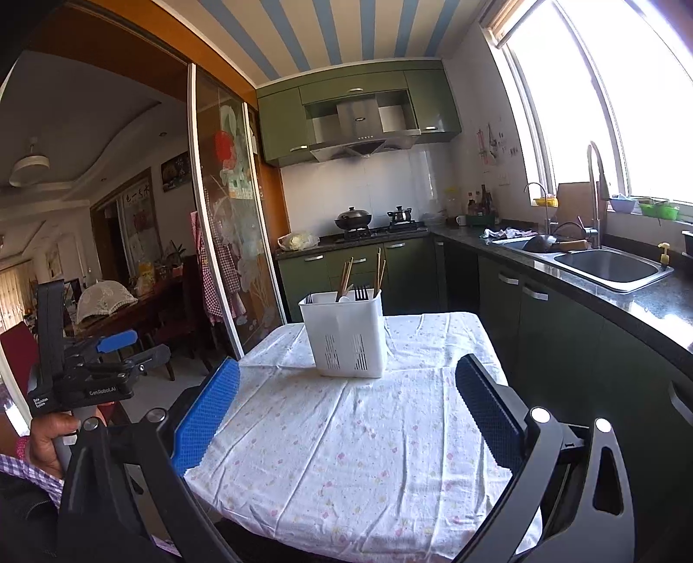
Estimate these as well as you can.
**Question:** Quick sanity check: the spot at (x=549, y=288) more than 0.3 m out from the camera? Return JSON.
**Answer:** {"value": true}

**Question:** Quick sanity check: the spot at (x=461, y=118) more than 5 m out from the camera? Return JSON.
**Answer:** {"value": false}

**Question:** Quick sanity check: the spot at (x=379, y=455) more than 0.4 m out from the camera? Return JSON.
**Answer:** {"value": false}

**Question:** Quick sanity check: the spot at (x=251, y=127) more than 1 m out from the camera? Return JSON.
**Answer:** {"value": true}

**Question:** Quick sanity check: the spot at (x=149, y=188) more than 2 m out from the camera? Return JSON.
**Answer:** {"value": true}

